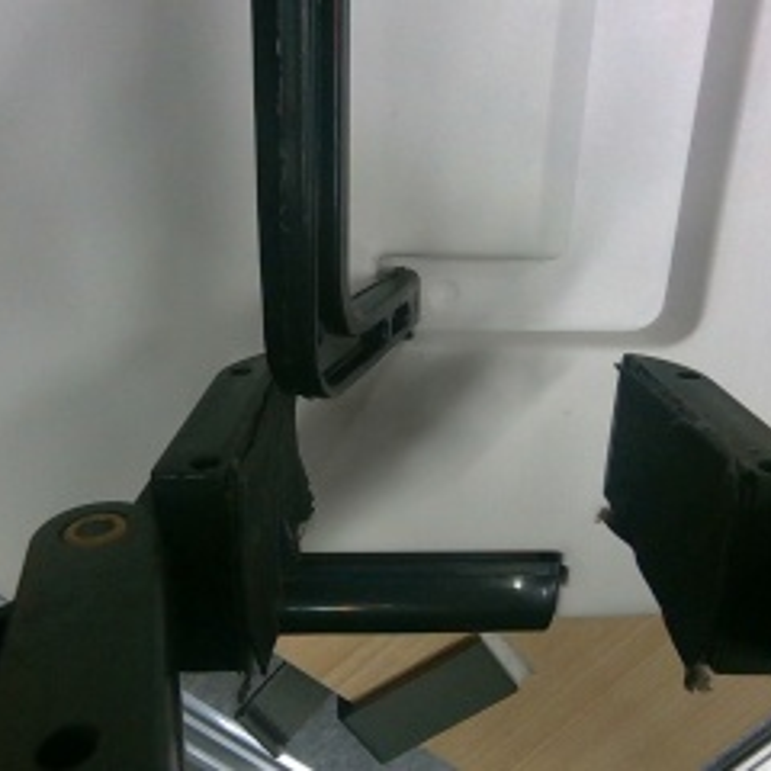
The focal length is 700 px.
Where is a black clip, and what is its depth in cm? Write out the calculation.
Pixel: (419, 589)
Edge pixels: (422, 554), (422, 631)
Size in the image = 631 - 554 = 77 px
Physical size: about 1.7 cm
Depth = focal length * physical size / size in the image = 700 * 1.7 / 77 = 15.5 cm
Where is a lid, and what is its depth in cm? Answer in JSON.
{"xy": [515, 146], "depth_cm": 12.2}
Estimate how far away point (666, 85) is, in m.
0.121
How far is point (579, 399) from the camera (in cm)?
13.7
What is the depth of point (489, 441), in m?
0.139
